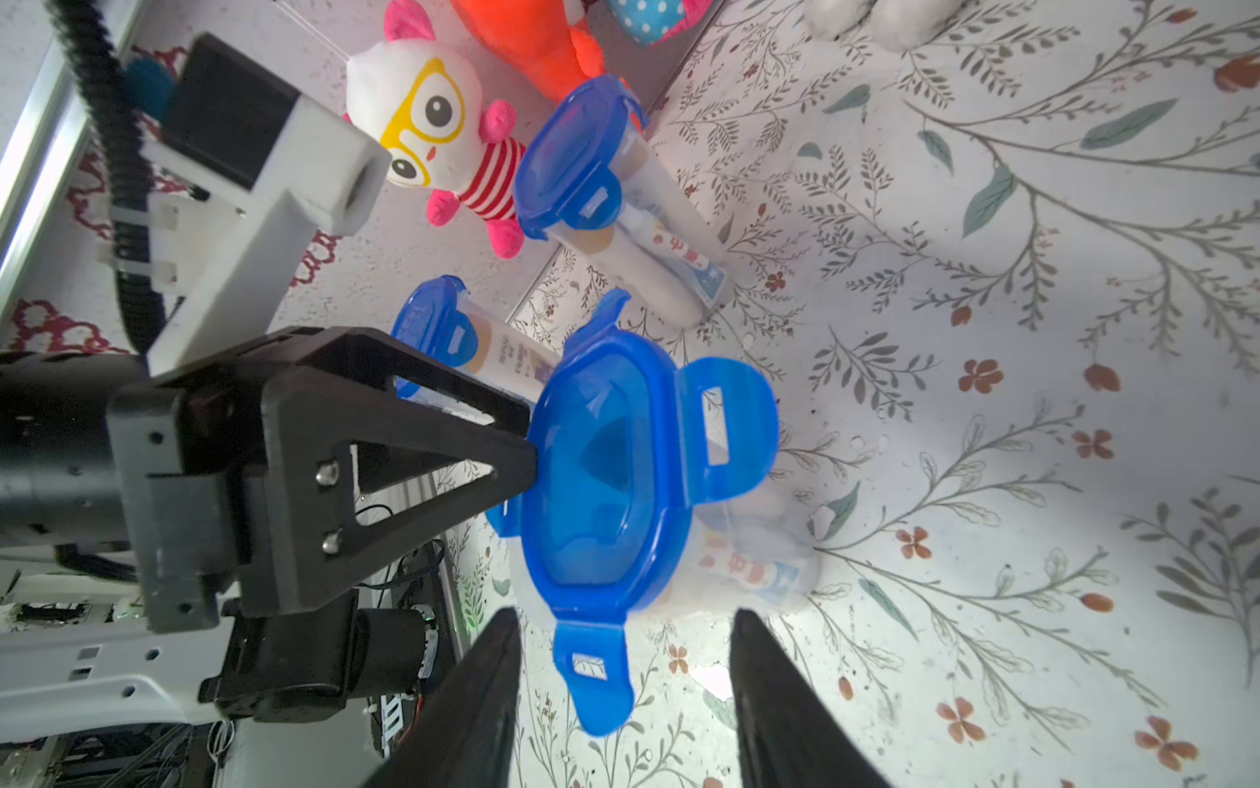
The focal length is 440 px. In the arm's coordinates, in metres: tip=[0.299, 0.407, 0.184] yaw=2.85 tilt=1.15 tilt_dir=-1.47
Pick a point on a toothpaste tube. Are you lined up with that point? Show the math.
Toothpaste tube: at (743, 566)
Going straight down, the gripper lands at: (855, 655)
Offset right in the image ≈ -0.012 m
Offset up in the image ≈ 0.026 m
Image right, in the arm's axes = (cos(yaw), sin(yaw)) = (cos(2.85), sin(2.85)) = (-0.958, 0.287)
Image up, in the arm's axes = (-sin(yaw), cos(yaw)) = (-0.287, -0.958)
Move = offset right * image right + offset up * image up = -0.012 * (-0.958, 0.287) + 0.026 * (-0.287, -0.958) = (0.004, -0.028) m
Goal = tip + move = (0.299, 0.407) + (0.004, -0.028) = (0.303, 0.379) m
Distance to move = sqrt(0.004^2 + (-0.028)^2) = 0.028 m
Lined up (within 0.02 m)? 0.028 >= 0.02, so no
